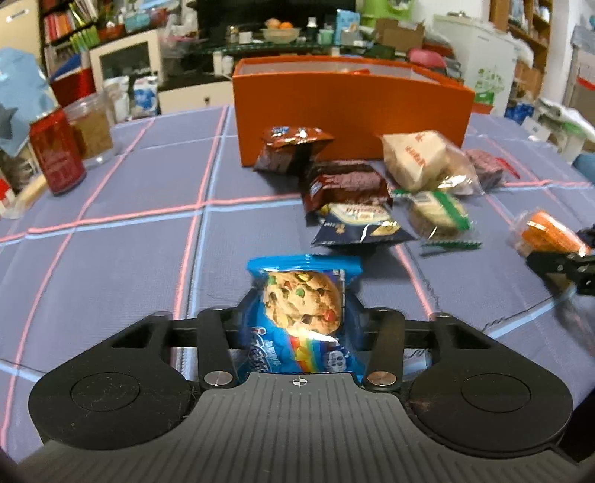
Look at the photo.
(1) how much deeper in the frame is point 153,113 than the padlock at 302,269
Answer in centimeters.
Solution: This photo doesn't show any padlock.
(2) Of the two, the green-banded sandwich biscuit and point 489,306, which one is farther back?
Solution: The green-banded sandwich biscuit
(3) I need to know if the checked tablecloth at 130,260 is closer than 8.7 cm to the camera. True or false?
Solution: False
